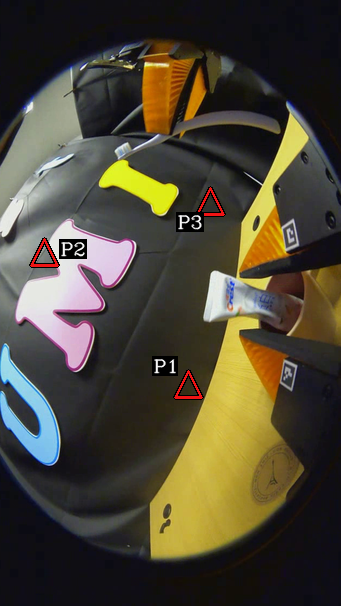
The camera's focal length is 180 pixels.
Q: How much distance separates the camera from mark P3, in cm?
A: 55.8 cm
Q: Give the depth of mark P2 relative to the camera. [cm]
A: 35.8 cm
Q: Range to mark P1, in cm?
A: 40.4 cm
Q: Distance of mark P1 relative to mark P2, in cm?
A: 58.5 cm
